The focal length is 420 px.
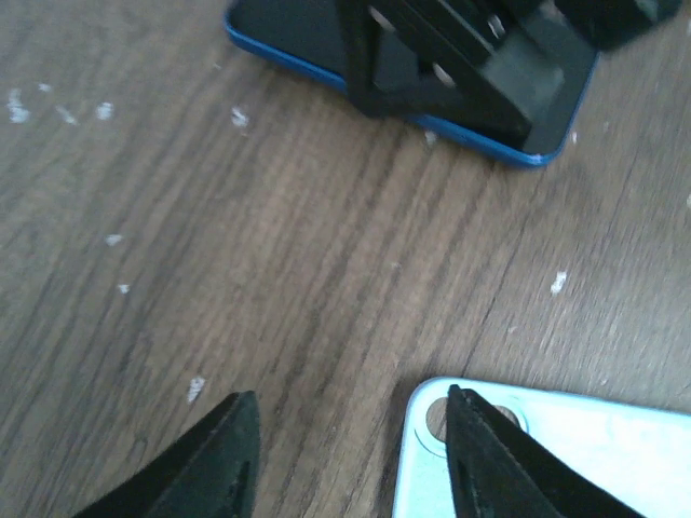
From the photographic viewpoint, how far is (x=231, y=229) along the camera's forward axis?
0.588 feet

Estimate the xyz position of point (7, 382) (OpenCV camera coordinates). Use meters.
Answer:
(-0.144, 0.050, 0.176)

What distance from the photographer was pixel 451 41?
9.9 cm

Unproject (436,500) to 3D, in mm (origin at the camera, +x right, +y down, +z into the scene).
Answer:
(31, 85, 151)

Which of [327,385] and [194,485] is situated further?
[327,385]

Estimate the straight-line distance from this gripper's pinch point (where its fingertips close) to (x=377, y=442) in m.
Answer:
0.07

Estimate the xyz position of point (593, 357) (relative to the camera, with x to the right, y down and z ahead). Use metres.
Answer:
(0.090, 0.035, 0.155)

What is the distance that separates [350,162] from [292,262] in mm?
49

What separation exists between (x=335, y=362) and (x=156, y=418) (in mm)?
75

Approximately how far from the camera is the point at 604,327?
157 millimetres

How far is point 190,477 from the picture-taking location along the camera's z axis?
6.2 cm

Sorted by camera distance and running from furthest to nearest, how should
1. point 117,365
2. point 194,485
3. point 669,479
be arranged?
1. point 117,365
2. point 669,479
3. point 194,485

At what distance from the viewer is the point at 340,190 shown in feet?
0.58

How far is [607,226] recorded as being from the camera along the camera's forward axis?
0.16m

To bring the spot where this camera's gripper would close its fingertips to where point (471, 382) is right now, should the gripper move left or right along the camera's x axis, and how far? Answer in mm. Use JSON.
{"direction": "right", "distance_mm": 44}

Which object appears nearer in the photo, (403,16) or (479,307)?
(403,16)

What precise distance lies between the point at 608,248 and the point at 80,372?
0.716 ft

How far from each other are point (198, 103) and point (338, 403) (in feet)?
0.48

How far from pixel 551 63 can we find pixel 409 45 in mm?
36

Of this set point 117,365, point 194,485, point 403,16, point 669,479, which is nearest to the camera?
point 194,485

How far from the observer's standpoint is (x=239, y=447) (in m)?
0.09

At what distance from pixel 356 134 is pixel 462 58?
0.08 metres

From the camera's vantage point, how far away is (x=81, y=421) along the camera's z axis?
16.9cm

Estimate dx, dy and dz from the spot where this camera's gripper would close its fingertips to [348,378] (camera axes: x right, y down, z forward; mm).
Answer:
(-1, 10, 67)

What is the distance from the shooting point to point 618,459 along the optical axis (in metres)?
0.15

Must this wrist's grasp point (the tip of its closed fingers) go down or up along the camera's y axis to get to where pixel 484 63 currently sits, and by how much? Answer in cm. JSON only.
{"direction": "up", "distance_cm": 8.2}

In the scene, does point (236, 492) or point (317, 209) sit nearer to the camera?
point (236, 492)
